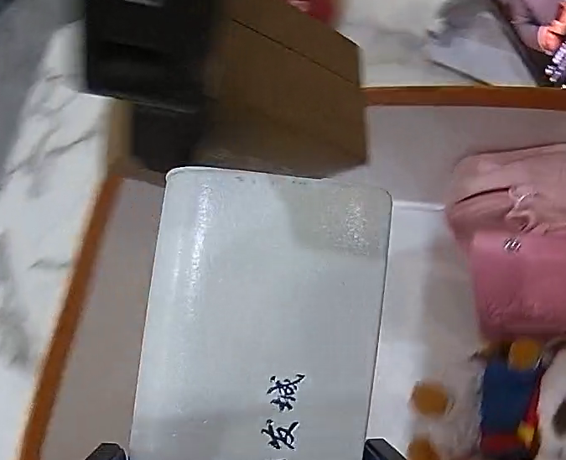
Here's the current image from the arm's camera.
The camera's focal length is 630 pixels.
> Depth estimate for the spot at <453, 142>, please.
approximately 10.1 inches
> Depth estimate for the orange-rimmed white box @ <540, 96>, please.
approximately 8.3 inches
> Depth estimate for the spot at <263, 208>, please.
approximately 4.9 inches
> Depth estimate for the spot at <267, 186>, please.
approximately 4.9 inches
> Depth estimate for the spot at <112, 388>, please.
approximately 12.1 inches
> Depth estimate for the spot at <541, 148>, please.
approximately 9.2 inches
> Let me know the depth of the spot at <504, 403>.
approximately 9.1 inches
